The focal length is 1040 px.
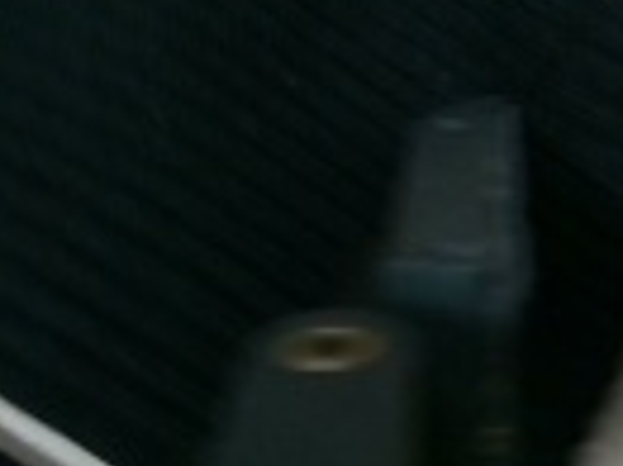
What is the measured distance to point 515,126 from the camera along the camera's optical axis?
9.2cm

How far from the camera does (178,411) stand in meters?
0.10

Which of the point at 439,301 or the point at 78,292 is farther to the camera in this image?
the point at 78,292

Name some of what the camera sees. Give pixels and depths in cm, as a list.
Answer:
- sock (87,30): 10.9 cm

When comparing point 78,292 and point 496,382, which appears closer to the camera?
point 496,382

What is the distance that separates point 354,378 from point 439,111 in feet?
0.11

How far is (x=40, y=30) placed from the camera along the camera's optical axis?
111 mm

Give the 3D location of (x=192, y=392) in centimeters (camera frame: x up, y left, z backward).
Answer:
(-1.5, 1.1, -10.2)

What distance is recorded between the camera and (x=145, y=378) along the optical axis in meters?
0.10

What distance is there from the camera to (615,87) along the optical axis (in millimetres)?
91

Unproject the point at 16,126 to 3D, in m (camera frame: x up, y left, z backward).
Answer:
(0.011, 0.029, -0.110)

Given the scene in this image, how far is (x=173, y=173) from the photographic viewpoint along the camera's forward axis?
10.4 centimetres

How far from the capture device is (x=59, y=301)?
4.14 inches

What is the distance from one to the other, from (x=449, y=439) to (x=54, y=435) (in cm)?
4.5

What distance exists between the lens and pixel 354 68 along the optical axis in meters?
0.10

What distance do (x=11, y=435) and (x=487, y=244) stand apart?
2.14 inches

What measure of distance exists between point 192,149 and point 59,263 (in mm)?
17

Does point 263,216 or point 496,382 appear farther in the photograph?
point 263,216
